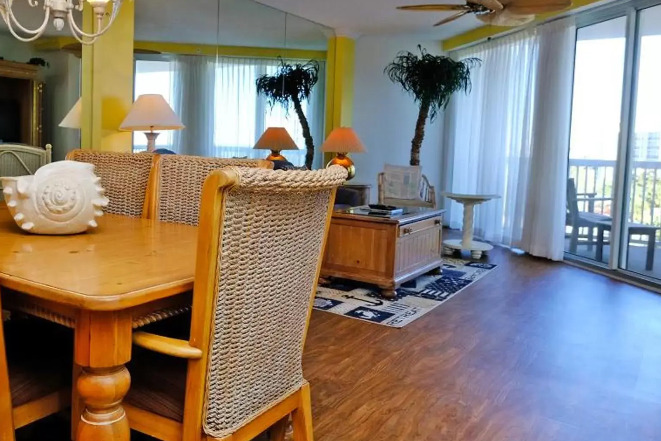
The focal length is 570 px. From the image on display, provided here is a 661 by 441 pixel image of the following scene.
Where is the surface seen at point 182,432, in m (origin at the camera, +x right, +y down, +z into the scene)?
(-0.35, 0.49, 1.33)

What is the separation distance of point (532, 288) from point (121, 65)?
358cm

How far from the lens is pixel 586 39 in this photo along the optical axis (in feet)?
18.4

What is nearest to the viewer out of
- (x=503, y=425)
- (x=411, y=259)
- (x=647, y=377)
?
(x=503, y=425)

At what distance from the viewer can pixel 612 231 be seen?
535 cm

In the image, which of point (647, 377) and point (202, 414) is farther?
point (647, 377)

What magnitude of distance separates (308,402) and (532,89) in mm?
5286

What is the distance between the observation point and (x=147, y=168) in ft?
7.84

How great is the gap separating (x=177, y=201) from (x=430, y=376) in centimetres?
143

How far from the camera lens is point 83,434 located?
1.23 meters

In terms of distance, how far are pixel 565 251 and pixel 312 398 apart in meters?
4.11

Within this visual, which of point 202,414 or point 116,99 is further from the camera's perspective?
point 116,99

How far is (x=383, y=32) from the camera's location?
288 inches

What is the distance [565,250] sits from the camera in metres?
5.87

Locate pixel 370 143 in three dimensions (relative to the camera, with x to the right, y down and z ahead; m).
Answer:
(0.48, -1.05, 7.80)

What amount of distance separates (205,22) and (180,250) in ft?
13.3

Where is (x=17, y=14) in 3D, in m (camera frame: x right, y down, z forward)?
(-2.19, -1.44, 3.65)

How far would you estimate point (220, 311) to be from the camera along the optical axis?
1.25 meters

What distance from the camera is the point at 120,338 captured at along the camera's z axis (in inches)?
47.2

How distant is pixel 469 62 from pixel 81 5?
4927mm

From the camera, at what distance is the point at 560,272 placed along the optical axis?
536 centimetres

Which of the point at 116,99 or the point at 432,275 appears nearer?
the point at 116,99

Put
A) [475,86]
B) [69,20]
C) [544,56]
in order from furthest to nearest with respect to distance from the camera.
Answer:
1. [475,86]
2. [544,56]
3. [69,20]
